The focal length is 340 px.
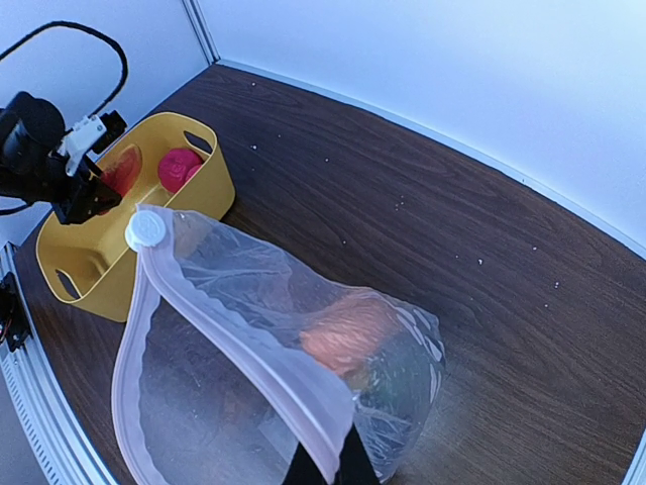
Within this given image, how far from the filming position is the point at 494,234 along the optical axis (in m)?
0.43

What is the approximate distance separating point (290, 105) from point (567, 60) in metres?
0.49

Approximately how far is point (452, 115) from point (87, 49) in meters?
0.77

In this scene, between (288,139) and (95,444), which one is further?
(288,139)

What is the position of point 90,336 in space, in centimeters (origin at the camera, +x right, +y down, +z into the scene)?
(-37.3, 15.1, 43.3)

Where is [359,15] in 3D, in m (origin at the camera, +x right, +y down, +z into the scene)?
(0.050, -0.354, 0.459)

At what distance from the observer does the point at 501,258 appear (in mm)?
410

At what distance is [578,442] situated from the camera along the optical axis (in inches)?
10.87

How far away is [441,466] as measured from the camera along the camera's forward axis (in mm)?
299

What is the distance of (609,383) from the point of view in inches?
11.81

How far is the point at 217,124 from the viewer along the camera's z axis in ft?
2.07

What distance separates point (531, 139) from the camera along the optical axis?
0.42m

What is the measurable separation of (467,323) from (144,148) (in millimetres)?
562

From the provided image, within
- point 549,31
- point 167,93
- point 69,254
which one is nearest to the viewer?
point 549,31

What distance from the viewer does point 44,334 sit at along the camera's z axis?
444mm

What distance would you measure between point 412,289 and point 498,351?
131 mm
